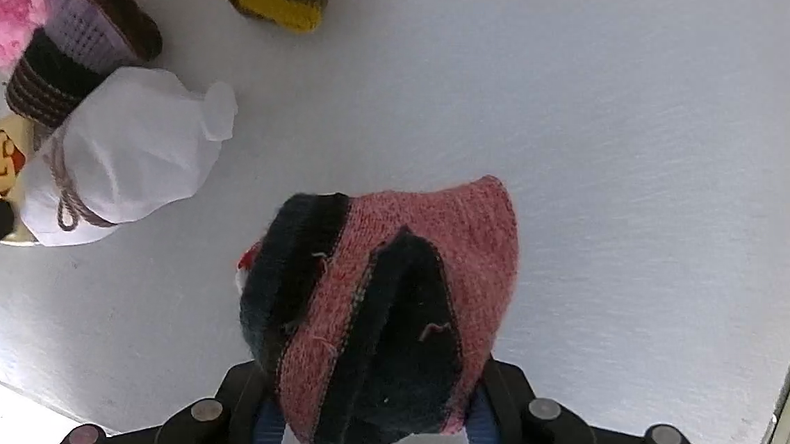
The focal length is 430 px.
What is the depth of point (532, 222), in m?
0.177
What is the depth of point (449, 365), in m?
0.085
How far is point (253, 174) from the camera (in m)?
0.176
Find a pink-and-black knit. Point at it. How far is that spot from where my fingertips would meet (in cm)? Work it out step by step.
Where the fingertips would meet: pixel (377, 338), depth ≈ 12.9 cm
Pink-and-black knit: pixel (374, 303), depth ≈ 8.3 cm
Ahead = object depth - fingertip depth = 8.3 - 12.9 = -4.6 cm
Right of the fingertips ≈ -0.1 cm
Down from the fingertips ≈ -2.0 cm
Straight-line distance = √(ahead² + right² + down²) = √((-4.6)² + (-0.1)² + (-2.0)²) = 5.0 cm
